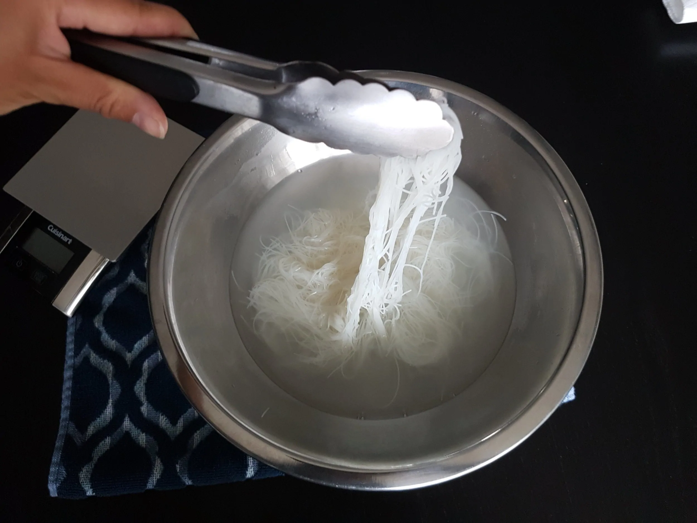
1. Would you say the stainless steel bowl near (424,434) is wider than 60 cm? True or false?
false
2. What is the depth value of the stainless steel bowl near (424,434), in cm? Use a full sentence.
Looking through the camera, the stainless steel bowl near (424,434) is about 38.9 cm away.
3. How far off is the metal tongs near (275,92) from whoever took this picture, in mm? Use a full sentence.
Seen from the camera, the metal tongs near (275,92) lies at a depth of 309 mm.
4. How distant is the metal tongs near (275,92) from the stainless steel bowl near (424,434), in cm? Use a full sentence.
The vector from the stainless steel bowl near (424,434) to the metal tongs near (275,92) has a length of 22.2 cm.
